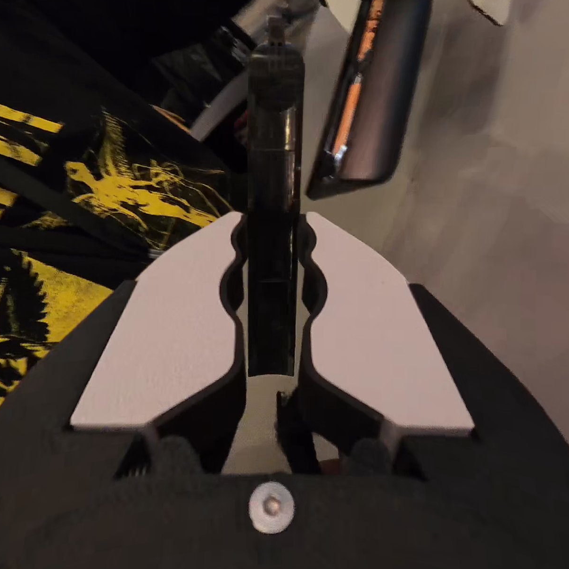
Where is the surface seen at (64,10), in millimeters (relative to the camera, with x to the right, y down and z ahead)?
(-204, -256, 319)

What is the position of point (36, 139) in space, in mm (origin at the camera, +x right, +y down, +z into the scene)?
(-192, -114, 276)

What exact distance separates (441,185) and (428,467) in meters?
0.181

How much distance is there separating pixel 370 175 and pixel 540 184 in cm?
8.6

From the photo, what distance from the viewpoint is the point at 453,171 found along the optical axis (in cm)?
20.6

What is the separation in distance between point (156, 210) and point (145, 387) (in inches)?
10.69

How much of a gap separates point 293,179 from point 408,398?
8.4 centimetres

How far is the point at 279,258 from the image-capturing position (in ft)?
0.436

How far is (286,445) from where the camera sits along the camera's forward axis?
19.7 centimetres

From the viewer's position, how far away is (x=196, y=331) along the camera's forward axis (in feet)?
0.266

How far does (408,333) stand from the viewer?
8.3cm

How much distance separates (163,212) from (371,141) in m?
0.221

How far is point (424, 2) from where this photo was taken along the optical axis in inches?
6.06

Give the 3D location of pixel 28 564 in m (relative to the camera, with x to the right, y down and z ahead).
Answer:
(-0.030, 0.032, 0.047)

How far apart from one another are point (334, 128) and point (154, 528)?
152 mm

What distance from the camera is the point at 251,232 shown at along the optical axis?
0.132 metres

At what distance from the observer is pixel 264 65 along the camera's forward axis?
0.387 feet

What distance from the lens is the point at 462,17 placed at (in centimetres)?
25.0
